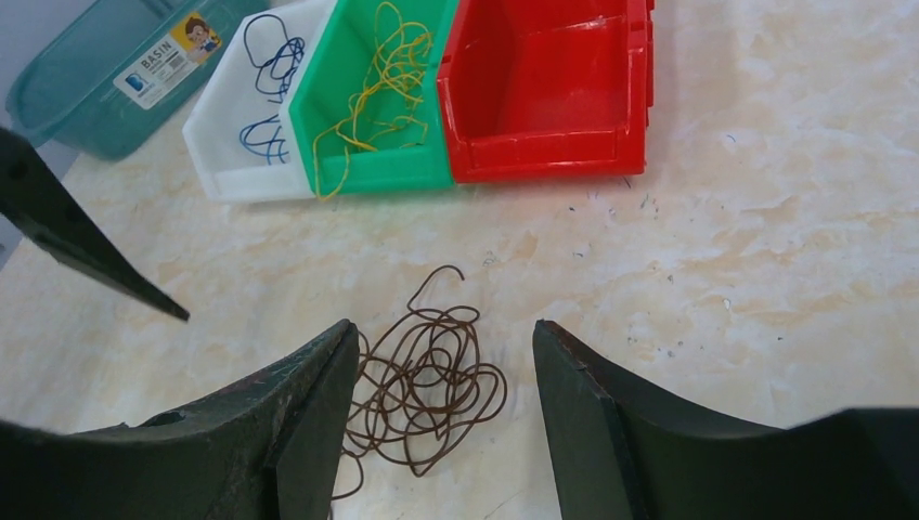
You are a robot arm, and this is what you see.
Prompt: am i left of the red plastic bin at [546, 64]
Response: yep

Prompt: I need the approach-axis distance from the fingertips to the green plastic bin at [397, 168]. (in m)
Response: Something like 0.181m.

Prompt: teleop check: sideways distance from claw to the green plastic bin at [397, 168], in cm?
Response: About 3.9cm left.

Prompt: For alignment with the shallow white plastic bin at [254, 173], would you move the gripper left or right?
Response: Confirmed: left.

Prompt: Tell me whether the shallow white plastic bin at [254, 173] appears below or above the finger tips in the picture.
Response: In the picture, the shallow white plastic bin at [254, 173] is above the finger tips.

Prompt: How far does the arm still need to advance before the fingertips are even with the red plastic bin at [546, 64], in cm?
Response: Approximately 27.9cm.

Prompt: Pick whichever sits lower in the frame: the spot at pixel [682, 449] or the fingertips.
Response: The spot at pixel [682, 449] is lower in the frame.

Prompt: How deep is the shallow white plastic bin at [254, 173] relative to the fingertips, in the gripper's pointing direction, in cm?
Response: About 22.5cm along the axis.

